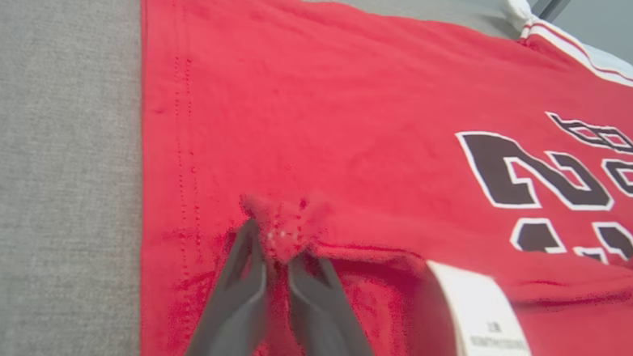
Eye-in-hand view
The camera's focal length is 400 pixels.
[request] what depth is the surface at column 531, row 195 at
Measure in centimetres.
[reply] ~18.6 centimetres
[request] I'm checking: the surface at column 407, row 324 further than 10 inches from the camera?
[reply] no
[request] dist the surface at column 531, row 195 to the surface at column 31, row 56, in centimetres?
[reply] ~22.0 centimetres
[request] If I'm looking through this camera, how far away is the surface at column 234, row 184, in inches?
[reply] ~5.4 inches
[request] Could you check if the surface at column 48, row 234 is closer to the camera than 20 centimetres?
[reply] yes
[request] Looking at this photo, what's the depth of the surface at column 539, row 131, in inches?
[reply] ~8.9 inches
